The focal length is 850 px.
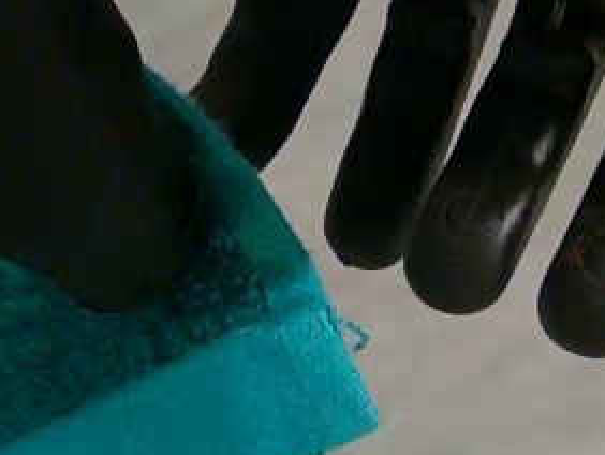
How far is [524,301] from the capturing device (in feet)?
1.76

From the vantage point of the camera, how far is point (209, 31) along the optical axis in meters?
0.57

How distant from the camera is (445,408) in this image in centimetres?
55.1

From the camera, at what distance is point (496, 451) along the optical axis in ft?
1.78

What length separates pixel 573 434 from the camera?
1.759 feet

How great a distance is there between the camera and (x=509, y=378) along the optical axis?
0.54 meters

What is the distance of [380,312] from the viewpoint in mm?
558

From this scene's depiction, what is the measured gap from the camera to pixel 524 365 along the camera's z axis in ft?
1.78
